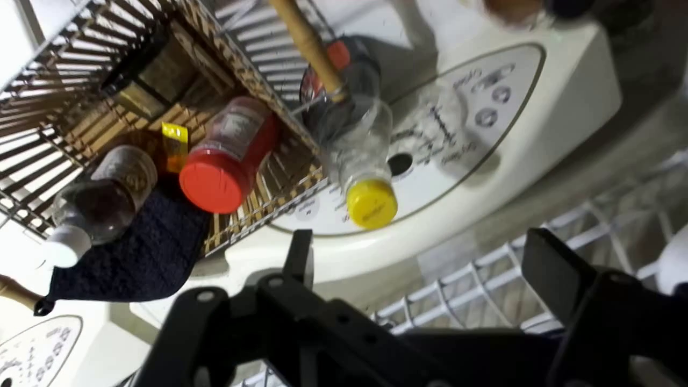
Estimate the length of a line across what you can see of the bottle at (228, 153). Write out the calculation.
True size: about 6.0 cm
Endpoints: (205, 137), (256, 172)
Size in the image = sqrt((256 - 205)^2 + (172 - 137)^2) = 62 px
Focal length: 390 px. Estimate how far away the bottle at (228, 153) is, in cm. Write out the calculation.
Depth = focal length * true size / size in the image = 390 * 6.0 / 62 = 37.7 cm
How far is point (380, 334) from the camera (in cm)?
8.7
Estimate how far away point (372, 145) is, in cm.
31.1
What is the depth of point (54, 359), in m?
0.597
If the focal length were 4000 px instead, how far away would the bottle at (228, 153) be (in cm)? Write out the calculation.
Depth = focal length * true size / size in the image = 4000 * 6.0 / 62 = 387.1 cm
